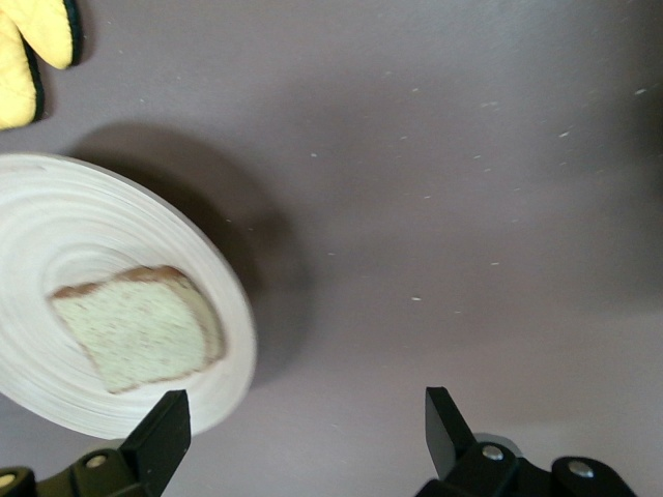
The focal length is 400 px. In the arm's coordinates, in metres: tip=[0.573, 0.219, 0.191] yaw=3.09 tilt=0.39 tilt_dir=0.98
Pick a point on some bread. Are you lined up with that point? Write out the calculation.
Bread: at (146, 326)
Where the gripper would land: (366, 222)
Error right in the picture ~ -0.192 m
Error up in the picture ~ -0.095 m
Picture right, in the arm's axes = (cos(yaw), sin(yaw)) = (cos(3.09), sin(3.09)) = (-0.999, 0.052)
Picture up, in the arm's axes = (-sin(yaw), cos(yaw)) = (-0.052, -0.999)
Move = error right * picture right + error up * picture up = -0.192 * (-0.999, 0.052) + (-0.095) * (-0.052, -0.999) = (0.197, 0.085) m
New position = tip + move = (0.573, 0.219) + (0.197, 0.085) = (0.770, 0.304) m
Distance to move = sqrt(0.197**2 + 0.085**2) = 0.215 m
Lined up (within 0.02 m)? 0.215 >= 0.02, so no
